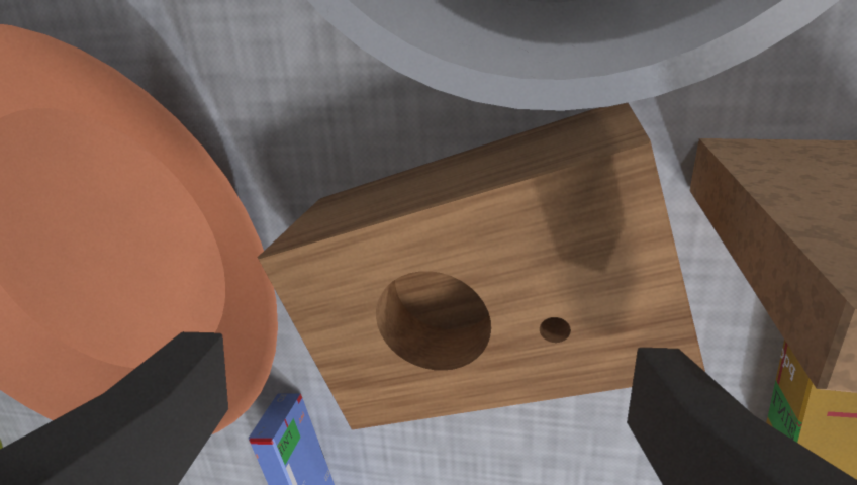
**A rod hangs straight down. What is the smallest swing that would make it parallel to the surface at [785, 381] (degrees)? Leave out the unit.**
0

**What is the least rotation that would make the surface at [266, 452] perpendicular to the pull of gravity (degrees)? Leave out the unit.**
0

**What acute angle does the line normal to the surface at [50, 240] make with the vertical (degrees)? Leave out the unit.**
0

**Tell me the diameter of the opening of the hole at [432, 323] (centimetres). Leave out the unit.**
2.9

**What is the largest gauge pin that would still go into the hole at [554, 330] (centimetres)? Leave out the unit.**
0.7

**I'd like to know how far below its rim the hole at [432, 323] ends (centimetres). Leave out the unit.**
1.8

